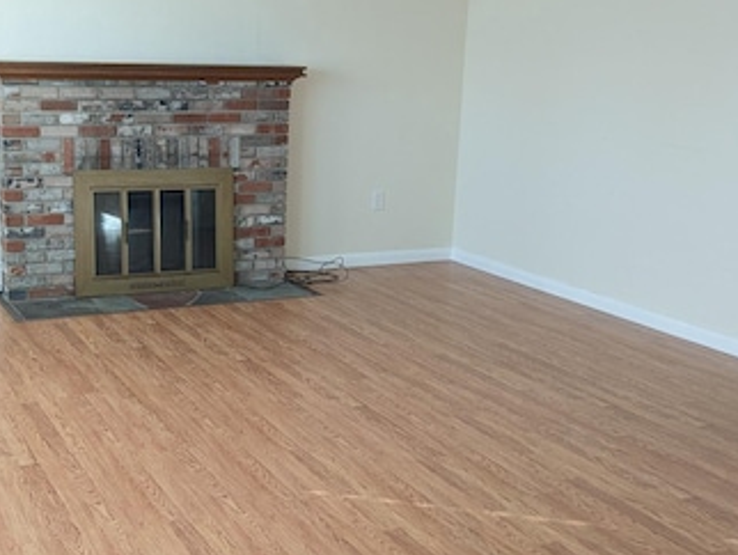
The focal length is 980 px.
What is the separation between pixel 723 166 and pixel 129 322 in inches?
117

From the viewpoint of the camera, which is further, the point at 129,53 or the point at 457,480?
the point at 129,53

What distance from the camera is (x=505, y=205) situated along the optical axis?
20.6ft

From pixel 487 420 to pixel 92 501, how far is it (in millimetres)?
1586

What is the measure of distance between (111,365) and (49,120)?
161 centimetres

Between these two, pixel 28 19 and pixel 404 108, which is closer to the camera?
pixel 28 19

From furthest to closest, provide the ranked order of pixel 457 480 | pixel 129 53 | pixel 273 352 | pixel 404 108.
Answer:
pixel 404 108
pixel 129 53
pixel 273 352
pixel 457 480

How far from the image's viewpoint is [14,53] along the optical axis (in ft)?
16.5

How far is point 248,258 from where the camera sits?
5.81 meters

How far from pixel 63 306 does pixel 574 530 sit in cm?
307

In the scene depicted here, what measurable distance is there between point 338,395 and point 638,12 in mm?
2678

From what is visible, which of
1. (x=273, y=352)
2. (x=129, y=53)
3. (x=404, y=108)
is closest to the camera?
(x=273, y=352)

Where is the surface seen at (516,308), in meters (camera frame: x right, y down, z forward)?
(0.81, 0.17, 5.57)

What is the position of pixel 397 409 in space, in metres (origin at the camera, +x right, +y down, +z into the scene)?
(0.11, 0.52, 3.88)

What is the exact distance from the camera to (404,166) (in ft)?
21.1

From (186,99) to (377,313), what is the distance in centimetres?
161

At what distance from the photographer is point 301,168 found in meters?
6.04

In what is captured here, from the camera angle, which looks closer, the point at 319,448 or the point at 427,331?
the point at 319,448

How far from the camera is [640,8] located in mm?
5203

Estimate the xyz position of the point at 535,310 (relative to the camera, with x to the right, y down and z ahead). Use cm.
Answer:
(90, 18, 554)

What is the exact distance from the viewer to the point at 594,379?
4413 millimetres

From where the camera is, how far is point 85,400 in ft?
12.3

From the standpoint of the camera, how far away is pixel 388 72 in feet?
20.5
